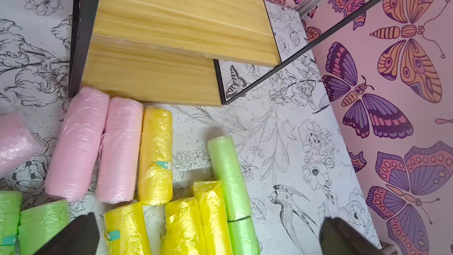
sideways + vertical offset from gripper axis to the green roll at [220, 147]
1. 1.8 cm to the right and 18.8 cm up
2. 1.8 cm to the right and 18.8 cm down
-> 2
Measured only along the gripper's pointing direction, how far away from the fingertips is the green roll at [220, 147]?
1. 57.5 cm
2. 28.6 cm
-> 2
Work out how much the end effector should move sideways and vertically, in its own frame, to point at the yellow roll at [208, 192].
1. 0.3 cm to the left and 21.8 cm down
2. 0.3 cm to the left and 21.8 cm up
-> 1
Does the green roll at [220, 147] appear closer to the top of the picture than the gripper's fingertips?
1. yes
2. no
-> 1
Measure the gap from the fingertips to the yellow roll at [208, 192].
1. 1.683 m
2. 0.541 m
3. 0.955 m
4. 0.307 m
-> 4
